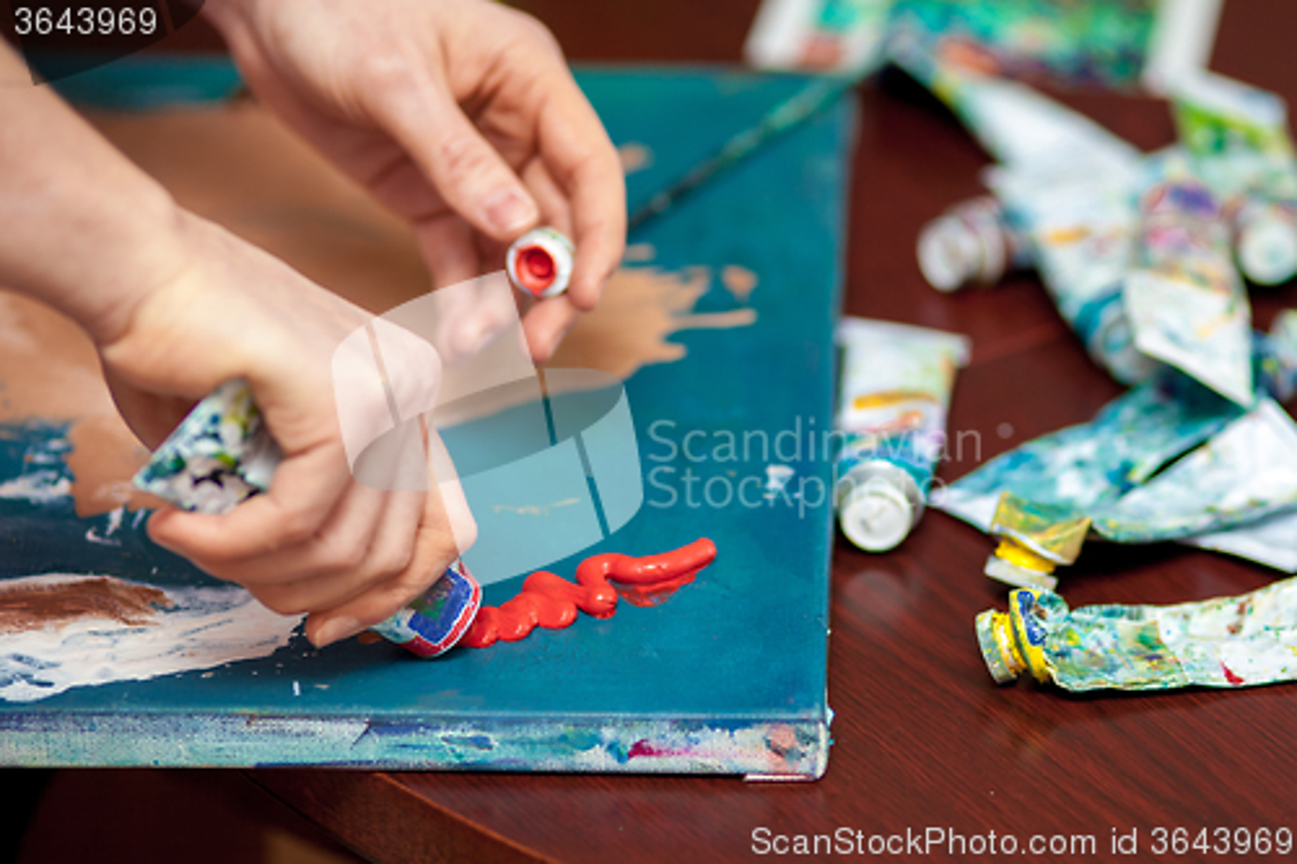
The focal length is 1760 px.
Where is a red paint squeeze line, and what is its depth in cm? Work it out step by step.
Pixel: (590, 592)
Endpoints: (460, 642), (714, 551)
Apparent size = sqrt((714 - 460)^2 + (642 - 551)^2) = 270 px
Actual size ≈ 9.4 cm
Distance = focal length * actual size / apparent size = 1760 * 9.4 / 270 = 61.3 cm
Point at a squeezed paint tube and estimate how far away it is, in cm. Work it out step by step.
Pixel: (247, 468)
Endpoints: (177, 429), (463, 634)
Apparent size = sqrt((463 - 177)^2 + (634 - 429)^2) = 352 px
Actual size ≈ 10.2 cm
Distance = focal length * actual size / apparent size = 1760 * 10.2 / 352 = 51.0 cm
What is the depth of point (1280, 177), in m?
0.862
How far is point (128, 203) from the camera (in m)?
0.498
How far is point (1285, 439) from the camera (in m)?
0.660
